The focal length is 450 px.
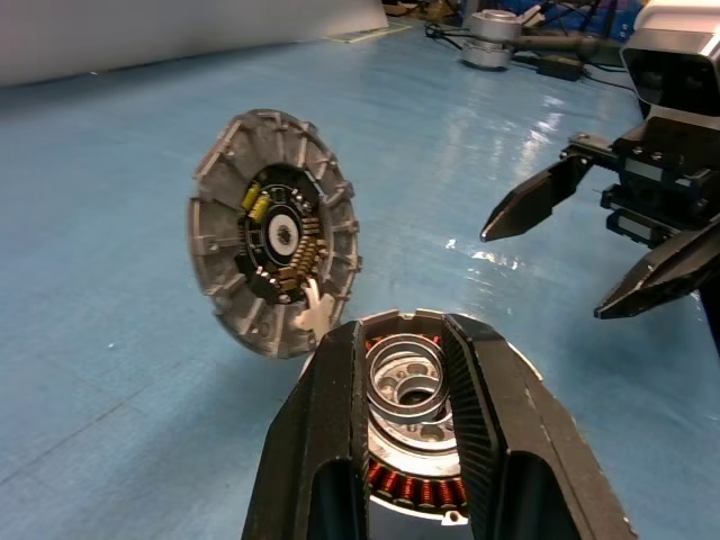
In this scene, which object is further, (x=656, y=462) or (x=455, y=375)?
(x=656, y=462)

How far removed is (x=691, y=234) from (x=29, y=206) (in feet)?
1.288

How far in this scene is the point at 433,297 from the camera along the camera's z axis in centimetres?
26.9

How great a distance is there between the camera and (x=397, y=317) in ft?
0.397

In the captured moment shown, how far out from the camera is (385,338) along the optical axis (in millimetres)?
111

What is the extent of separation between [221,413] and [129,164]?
0.911 feet

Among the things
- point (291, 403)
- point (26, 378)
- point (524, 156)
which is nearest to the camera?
point (291, 403)

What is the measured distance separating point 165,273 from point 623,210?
0.256m

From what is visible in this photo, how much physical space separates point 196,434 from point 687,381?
24.7 centimetres

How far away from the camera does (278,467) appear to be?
64 mm

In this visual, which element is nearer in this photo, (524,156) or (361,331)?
(361,331)

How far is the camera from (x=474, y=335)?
0.087 m

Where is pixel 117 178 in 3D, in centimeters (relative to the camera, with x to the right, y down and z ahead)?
(-19.6, -8.0, 35.4)

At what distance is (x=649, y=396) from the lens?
0.735 feet

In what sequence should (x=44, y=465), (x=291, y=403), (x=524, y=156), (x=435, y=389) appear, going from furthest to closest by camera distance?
1. (x=524, y=156)
2. (x=44, y=465)
3. (x=435, y=389)
4. (x=291, y=403)

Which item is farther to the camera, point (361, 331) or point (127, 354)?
point (127, 354)

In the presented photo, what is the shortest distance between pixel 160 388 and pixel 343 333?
140 mm

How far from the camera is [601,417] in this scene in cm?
21.0

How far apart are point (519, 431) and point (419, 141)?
474mm

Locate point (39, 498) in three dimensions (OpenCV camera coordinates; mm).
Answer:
(-112, 77, 154)

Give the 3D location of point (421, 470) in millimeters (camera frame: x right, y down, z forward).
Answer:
(14, 46, 107)

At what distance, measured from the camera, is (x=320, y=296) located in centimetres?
18.4

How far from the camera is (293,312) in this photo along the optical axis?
6.74 inches
